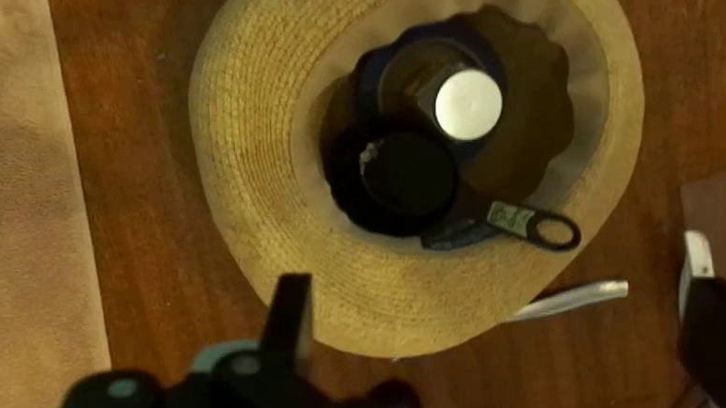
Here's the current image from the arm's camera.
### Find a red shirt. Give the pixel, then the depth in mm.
The camera can't see the red shirt from here.

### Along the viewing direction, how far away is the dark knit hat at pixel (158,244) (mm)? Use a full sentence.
The camera can't see the dark knit hat from here.

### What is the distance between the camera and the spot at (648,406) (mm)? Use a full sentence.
In this image, the depth of the spot at (648,406) is roughly 591 millimeters.

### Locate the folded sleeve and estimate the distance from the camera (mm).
I can't tell, because I don't see any folded sleeve.

